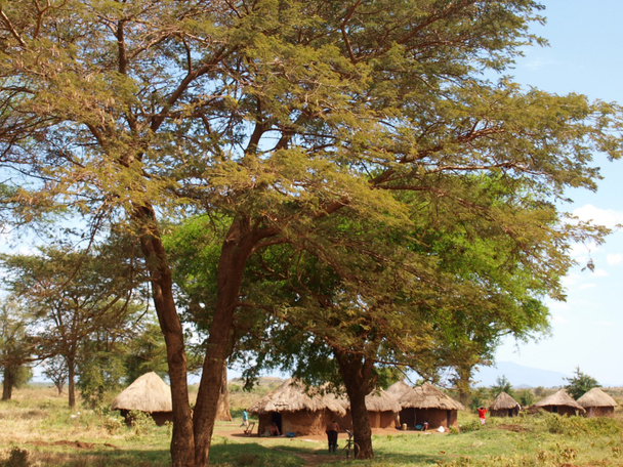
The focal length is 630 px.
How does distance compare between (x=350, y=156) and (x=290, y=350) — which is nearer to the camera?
(x=350, y=156)

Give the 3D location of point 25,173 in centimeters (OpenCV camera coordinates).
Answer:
(-562, -118, 1195)

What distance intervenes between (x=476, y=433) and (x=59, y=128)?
20523 mm

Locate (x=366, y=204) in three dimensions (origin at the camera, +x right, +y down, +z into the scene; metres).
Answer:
(0.80, -0.43, 9.32)

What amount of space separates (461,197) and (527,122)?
5.70 ft

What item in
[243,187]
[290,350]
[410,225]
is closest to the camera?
[243,187]

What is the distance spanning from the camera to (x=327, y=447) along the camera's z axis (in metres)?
24.2

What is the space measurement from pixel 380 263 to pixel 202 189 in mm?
3573

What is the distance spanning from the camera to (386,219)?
9778mm

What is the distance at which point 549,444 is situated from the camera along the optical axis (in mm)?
19863

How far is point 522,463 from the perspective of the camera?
1559 centimetres

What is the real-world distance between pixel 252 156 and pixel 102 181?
228 centimetres

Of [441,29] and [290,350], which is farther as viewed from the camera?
[290,350]

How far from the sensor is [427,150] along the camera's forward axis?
35.0ft

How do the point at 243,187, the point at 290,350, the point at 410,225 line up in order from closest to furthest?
1. the point at 243,187
2. the point at 410,225
3. the point at 290,350

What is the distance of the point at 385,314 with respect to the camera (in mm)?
10517

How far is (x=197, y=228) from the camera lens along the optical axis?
16929 millimetres

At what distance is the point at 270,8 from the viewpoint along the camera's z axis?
35.4 feet

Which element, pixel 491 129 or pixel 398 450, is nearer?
pixel 491 129

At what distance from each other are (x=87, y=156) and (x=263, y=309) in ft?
14.2

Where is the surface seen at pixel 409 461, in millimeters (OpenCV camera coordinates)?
(2650, 6212, 17179)

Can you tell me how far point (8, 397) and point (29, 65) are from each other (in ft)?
131

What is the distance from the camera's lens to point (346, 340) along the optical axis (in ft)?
34.8
